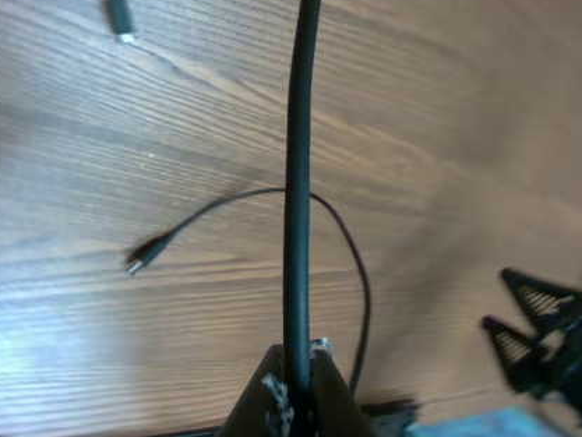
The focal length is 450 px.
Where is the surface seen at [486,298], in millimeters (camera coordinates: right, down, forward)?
(322, 131, 737)

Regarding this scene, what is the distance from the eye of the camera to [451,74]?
530 millimetres

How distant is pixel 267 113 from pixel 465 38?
27.4 centimetres

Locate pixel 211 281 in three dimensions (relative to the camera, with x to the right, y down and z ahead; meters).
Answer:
(-0.078, 0.061, 0.450)

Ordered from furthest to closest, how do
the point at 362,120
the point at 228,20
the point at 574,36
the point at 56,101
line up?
the point at 574,36 → the point at 362,120 → the point at 228,20 → the point at 56,101

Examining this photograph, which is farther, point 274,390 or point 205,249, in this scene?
point 205,249

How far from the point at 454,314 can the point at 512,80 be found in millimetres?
355

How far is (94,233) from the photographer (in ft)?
1.231

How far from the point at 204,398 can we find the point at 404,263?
296 millimetres

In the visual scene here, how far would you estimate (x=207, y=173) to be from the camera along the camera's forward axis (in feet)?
1.346

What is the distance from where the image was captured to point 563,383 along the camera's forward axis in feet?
1.393

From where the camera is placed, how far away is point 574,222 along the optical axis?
32.15 inches

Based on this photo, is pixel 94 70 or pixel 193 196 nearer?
pixel 94 70

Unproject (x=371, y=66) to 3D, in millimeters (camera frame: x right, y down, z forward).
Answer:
(84, -158, 465)

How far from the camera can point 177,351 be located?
1.497ft

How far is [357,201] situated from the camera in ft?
1.695

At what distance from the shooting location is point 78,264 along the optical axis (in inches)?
14.83

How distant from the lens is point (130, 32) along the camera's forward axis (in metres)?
0.337

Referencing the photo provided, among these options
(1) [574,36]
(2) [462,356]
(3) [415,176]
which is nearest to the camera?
(3) [415,176]

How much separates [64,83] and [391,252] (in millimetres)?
407

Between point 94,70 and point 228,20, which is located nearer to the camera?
point 94,70

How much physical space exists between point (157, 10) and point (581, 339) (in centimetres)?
46.6

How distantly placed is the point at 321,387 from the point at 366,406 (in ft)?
2.086
